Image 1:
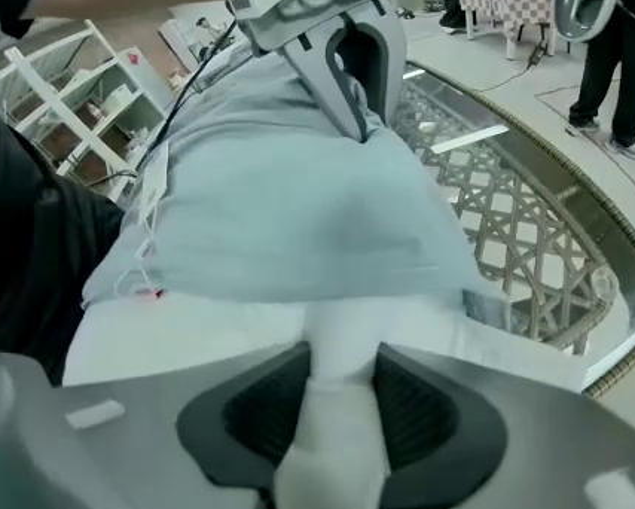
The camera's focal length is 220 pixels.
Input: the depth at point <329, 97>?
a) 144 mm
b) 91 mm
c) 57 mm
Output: a) 144 mm
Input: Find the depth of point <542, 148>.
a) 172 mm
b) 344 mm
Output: a) 172 mm
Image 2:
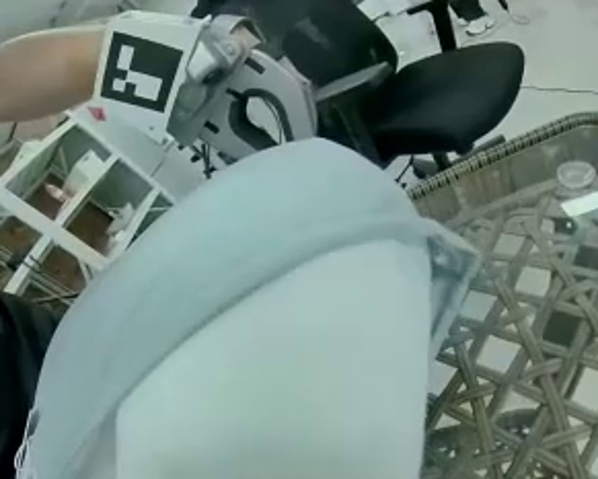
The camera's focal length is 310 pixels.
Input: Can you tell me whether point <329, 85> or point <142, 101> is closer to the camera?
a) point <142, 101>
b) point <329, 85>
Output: a) point <142, 101>
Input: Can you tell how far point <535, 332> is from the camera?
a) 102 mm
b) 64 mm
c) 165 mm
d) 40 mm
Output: c) 165 mm
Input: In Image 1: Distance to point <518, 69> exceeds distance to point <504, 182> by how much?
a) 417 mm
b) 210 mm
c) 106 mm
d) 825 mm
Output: d) 825 mm
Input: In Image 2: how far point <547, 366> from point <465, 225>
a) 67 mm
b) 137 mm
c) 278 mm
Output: b) 137 mm
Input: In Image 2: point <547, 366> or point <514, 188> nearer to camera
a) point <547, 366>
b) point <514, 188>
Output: a) point <547, 366>
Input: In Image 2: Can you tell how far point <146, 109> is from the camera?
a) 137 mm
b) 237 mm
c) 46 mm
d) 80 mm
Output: b) 237 mm
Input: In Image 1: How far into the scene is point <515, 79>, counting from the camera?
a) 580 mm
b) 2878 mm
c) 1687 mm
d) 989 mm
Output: d) 989 mm
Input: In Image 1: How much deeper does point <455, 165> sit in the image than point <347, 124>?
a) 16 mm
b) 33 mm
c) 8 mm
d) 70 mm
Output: d) 70 mm
